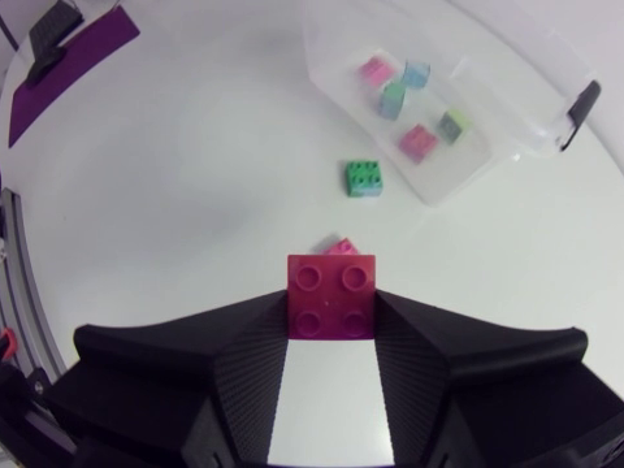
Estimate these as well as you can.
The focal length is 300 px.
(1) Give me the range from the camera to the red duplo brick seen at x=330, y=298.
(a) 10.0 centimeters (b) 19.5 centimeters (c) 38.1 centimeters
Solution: a
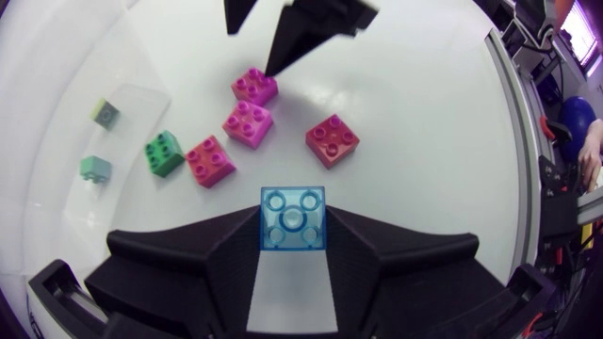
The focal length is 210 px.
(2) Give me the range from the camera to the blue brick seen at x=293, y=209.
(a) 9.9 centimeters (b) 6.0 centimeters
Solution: a
